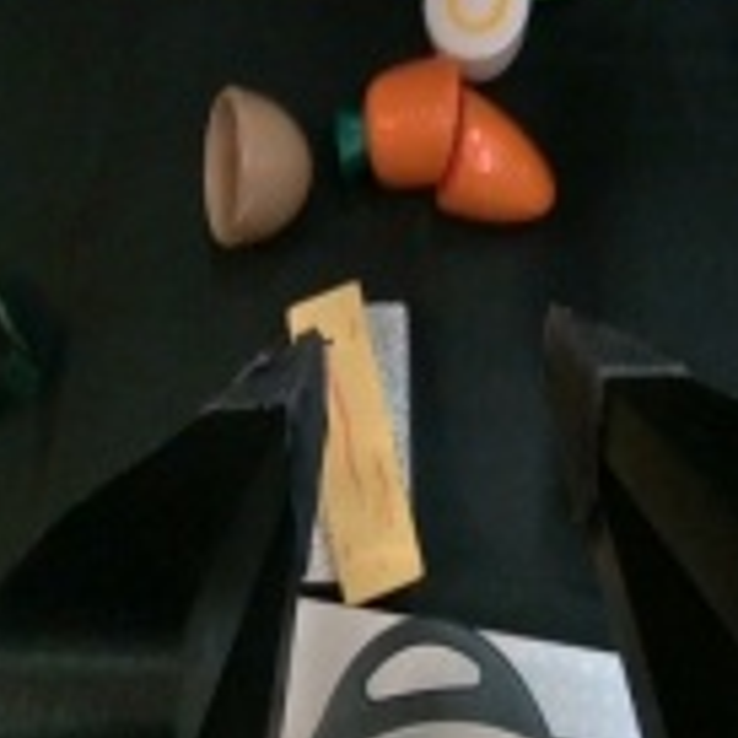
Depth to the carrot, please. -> 29.2 cm
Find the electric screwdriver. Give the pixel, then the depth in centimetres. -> No electric screwdriver in view
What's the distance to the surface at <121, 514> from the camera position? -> 9.1 cm
